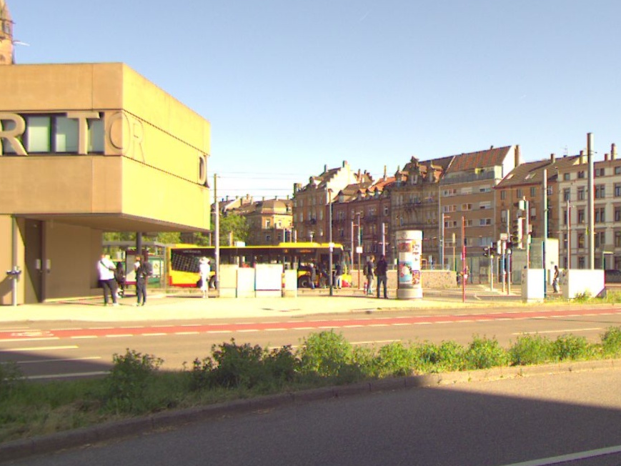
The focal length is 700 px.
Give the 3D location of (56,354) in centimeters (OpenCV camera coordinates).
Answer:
(-385, 180, 1123)

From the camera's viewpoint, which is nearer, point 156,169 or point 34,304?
point 34,304

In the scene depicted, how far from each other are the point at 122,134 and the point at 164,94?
13.4ft

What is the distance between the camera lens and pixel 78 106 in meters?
23.7

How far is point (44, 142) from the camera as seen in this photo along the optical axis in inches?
944

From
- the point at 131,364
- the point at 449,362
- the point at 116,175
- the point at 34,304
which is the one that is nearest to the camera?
the point at 131,364

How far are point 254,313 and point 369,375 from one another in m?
12.6

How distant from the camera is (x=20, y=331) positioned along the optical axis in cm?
1442

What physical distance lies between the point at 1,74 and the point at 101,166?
4403 mm

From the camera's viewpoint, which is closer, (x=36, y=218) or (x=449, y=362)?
(x=449, y=362)

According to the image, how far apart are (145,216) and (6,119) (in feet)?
17.3

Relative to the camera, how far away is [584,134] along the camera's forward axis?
30.3m

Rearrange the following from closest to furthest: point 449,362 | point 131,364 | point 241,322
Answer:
point 131,364 < point 449,362 < point 241,322

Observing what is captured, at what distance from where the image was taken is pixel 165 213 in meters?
27.3

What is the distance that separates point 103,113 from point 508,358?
1769 cm

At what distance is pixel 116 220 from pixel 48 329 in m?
14.1

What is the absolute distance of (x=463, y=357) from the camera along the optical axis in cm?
892

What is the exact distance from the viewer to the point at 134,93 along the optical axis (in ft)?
80.9

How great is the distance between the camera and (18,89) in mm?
23922

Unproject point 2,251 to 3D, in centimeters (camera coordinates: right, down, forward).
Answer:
(-977, 63, 2385)

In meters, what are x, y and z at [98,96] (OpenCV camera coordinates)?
(-6.65, -4.17, 23.53)

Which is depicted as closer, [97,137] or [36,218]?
[97,137]

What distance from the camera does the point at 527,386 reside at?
7.75 metres
